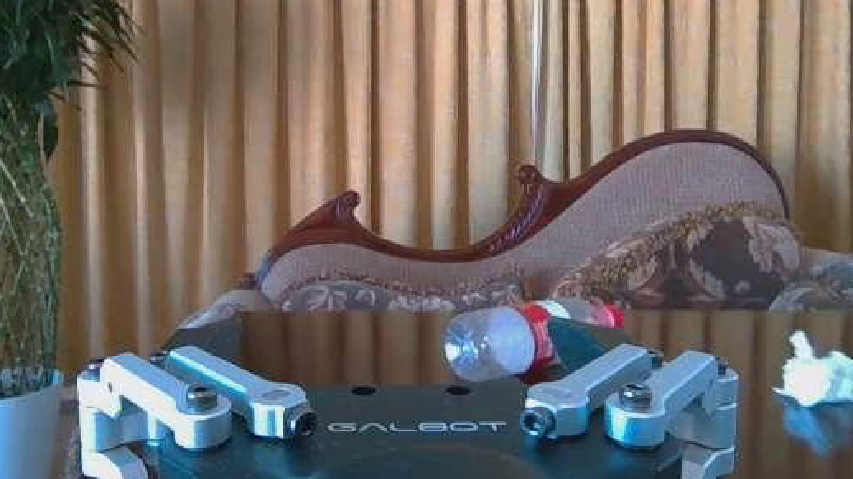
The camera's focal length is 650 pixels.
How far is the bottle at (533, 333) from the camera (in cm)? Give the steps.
Physical span ≈ 6.0 cm
Edges: (528, 303), (539, 368)
Span in pixels = √((539 − 528)² + (368 − 303)²) = 66 px
Distance = focal length × physical span / span in pixels = 650 × 6.0 / 66 = 59.1 cm
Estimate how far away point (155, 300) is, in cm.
255.6
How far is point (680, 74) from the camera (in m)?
2.53
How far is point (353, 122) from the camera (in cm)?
253.2
